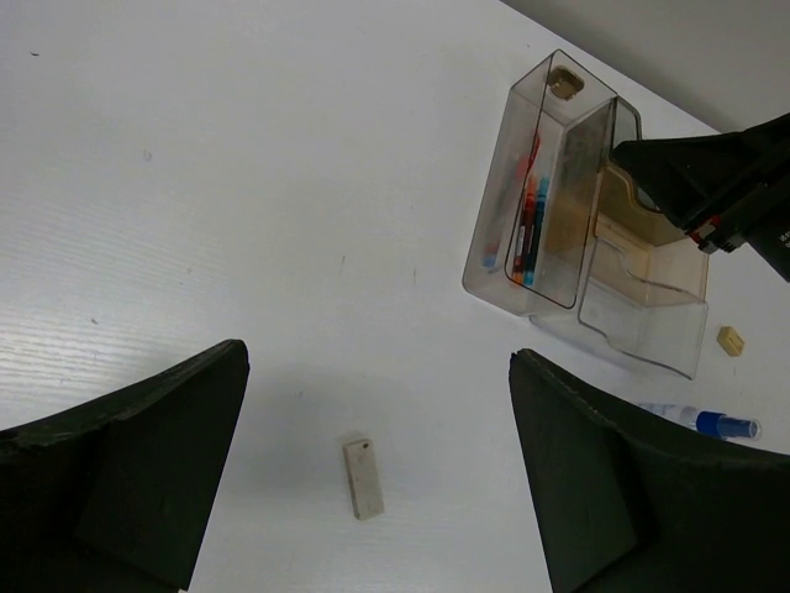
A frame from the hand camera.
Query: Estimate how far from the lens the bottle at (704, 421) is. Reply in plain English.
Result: I'd estimate 403 millimeters.
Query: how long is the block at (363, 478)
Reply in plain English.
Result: I make the block at (363, 478) about 59 millimeters.
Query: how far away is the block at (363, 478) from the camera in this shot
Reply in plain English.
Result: The block at (363, 478) sits about 353 millimeters away.
